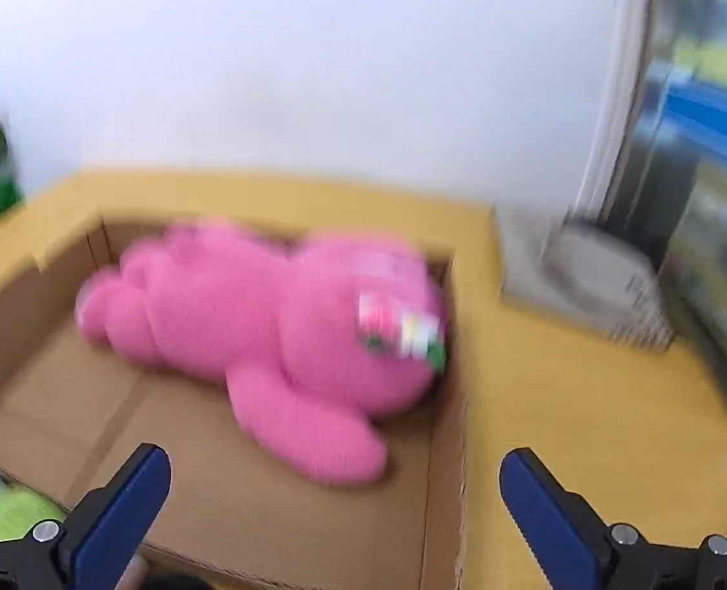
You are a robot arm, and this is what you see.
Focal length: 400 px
- Which is the more distant of pixel (529, 61) and pixel (491, 460)?
- The farther one is pixel (529, 61).
- Which is the more distant of pixel (657, 417) and the box @ (446, 503)?
- The farther one is pixel (657, 417).
- Which is the more distant of pixel (548, 235) and pixel (401, 142)?
- The farther one is pixel (401, 142).
- Which is the more distant of pixel (189, 328) and pixel (445, 152)?
- The farther one is pixel (445, 152).
